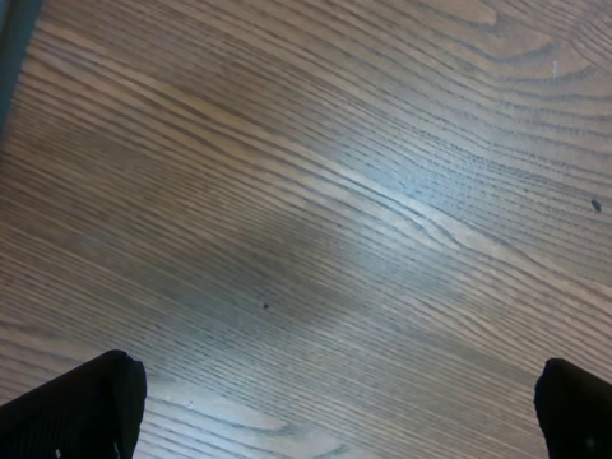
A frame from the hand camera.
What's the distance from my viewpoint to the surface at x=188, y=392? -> about 10.3 in
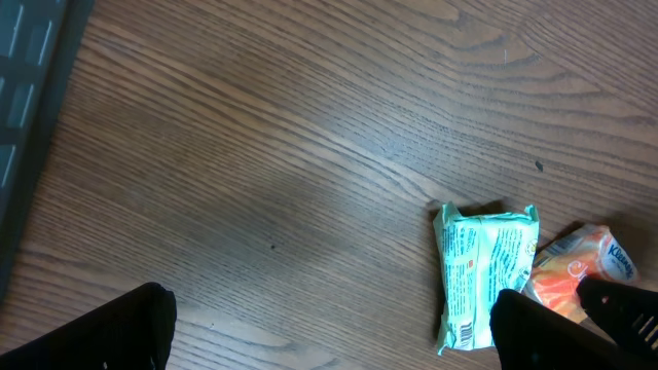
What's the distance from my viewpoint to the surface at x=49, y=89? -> about 8.8 in
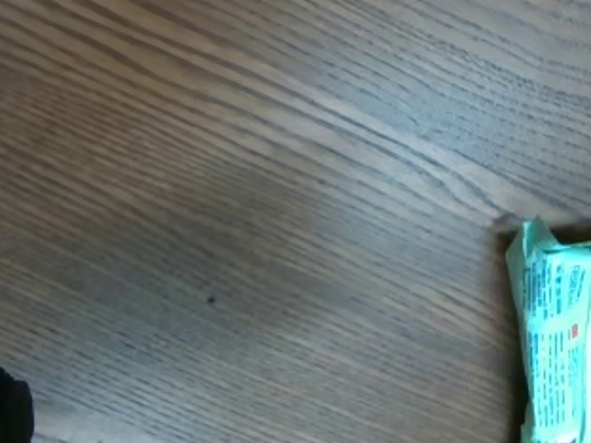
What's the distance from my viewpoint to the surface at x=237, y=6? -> about 9.4 in
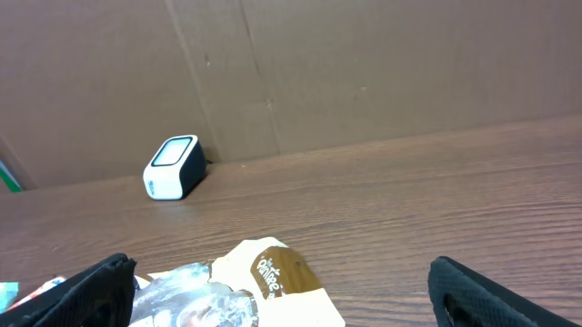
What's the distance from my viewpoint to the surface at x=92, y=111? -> about 27.8 in
